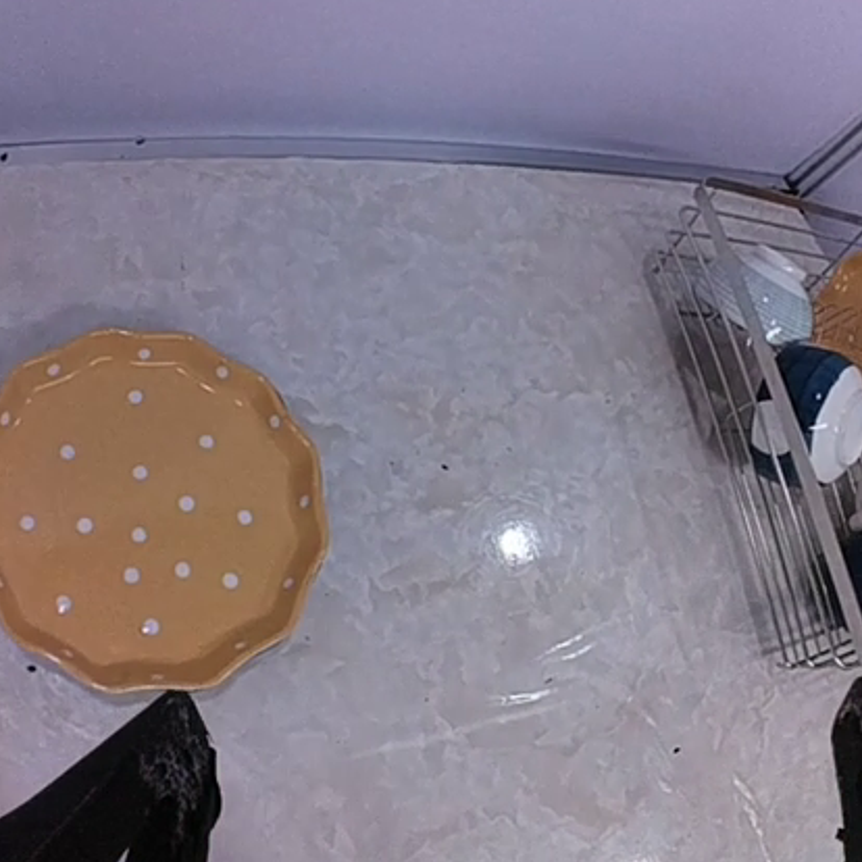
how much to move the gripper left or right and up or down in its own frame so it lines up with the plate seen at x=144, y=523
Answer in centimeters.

Left 18.4 cm and down 12.9 cm

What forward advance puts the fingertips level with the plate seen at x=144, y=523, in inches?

8.1 in

